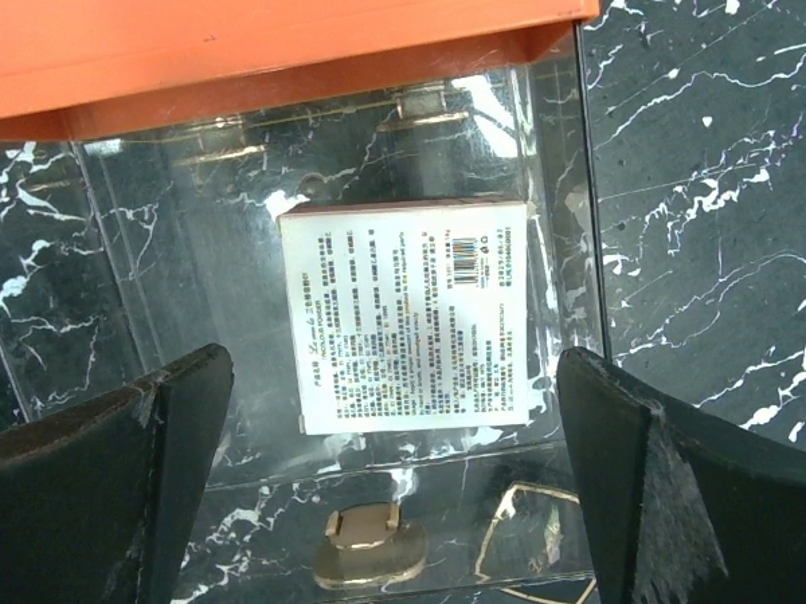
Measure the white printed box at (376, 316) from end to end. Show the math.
Real span ≈ 7.7 cm
Endpoints: (291, 321), (525, 309)
Apparent span = √((525 - 291)² + (321 - 309)²) = 234 px
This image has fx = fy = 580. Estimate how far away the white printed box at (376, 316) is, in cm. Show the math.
Distance = focal length · real span / apparent span = 580 · 7.7 / 234 = 19.1 cm
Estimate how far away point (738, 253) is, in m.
0.277
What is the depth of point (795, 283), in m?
0.280
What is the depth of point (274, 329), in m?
0.294
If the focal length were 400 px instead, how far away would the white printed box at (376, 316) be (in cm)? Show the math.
Distance = focal length · real span / apparent span = 400 · 7.7 / 234 = 13.2 cm
